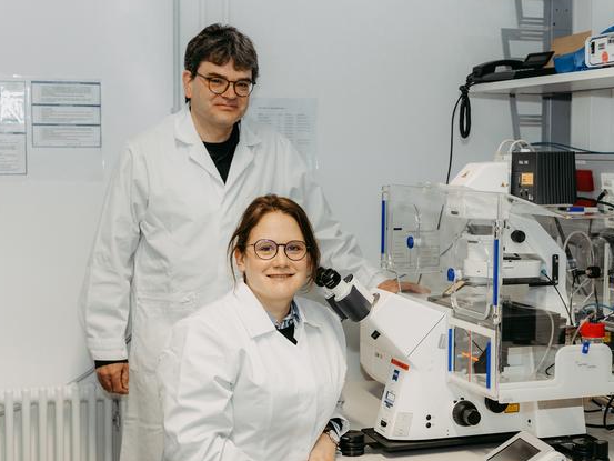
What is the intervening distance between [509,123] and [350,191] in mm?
654

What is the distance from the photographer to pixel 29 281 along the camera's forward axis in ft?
9.32

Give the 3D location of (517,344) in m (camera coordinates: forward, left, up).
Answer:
(2.09, -0.48, -0.26)

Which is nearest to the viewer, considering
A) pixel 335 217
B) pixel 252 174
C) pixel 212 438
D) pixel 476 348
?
pixel 212 438

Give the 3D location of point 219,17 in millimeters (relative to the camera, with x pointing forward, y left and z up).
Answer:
(2933, 276, 672)

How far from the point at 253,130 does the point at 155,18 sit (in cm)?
53

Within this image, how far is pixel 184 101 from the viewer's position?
9.61ft

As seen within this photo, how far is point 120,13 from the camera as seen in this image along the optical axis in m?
2.86

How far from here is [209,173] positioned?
2553 millimetres

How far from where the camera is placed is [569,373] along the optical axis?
83.2 inches

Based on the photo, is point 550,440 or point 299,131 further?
point 299,131

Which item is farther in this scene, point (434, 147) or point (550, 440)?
point (434, 147)

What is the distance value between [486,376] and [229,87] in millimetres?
1002

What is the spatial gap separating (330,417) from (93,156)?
4.12 ft

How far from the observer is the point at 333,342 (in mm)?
2115

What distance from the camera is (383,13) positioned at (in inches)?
123

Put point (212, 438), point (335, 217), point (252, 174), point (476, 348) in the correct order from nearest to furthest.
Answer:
point (212, 438), point (476, 348), point (252, 174), point (335, 217)

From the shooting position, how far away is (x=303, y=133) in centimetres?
305

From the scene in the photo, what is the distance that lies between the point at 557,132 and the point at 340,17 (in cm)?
88

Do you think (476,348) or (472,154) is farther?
(472,154)

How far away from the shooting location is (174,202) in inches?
99.2

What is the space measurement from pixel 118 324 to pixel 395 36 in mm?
1357

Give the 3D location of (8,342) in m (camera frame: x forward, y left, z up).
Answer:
(2.84, 0.91, -0.34)
